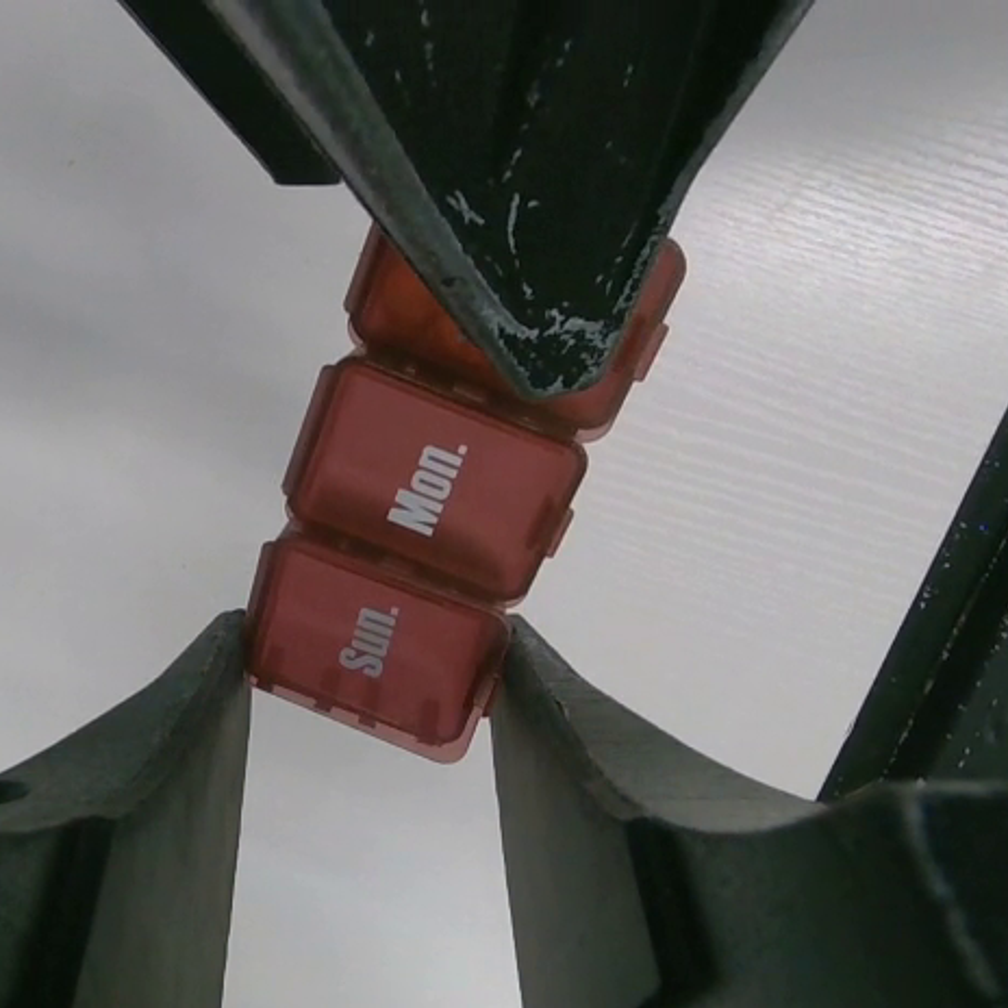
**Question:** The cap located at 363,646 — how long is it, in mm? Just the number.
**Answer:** 39

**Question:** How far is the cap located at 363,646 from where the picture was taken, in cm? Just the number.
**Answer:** 13.0

